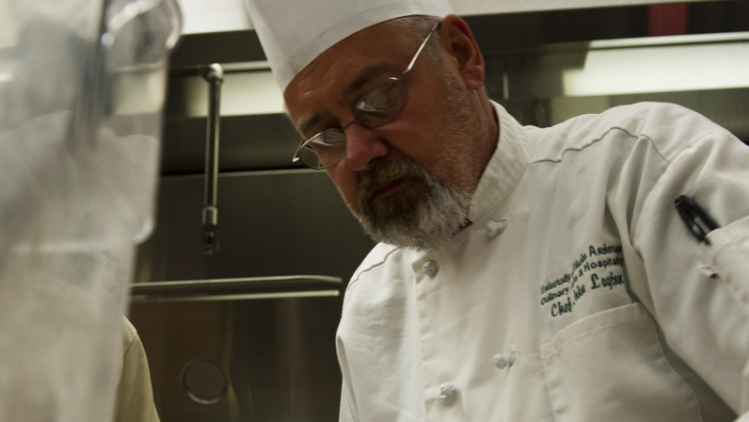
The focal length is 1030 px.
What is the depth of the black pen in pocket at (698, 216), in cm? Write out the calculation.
Endpoints: (675, 199), (710, 234)
Physical size ≈ 5.5 cm
Size in pixels = √((710 - 675)² + (234 - 199)²) = 49 px
Distance = focal length · physical size / size in pixels = 1030 · 5.5 / 49 = 115.6 cm
